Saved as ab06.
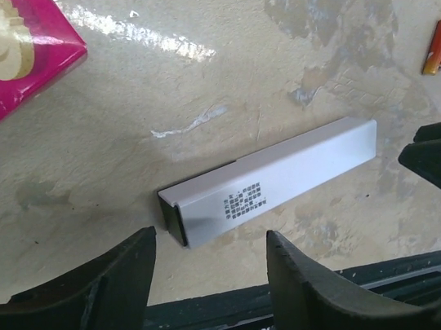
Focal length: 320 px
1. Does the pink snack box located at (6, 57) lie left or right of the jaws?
Left.
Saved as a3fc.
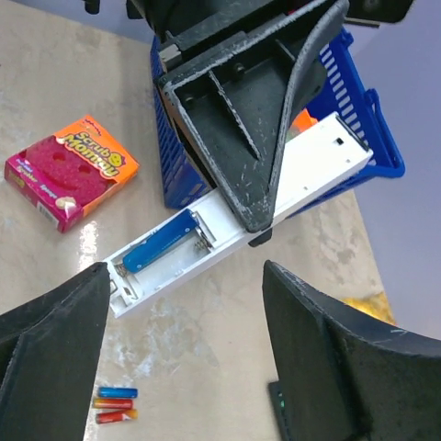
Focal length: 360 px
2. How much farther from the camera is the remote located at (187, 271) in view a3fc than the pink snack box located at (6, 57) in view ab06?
8.8 centimeters.
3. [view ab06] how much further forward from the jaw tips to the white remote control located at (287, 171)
Approximately 4.7 centimeters.
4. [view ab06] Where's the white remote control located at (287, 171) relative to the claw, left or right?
Right.
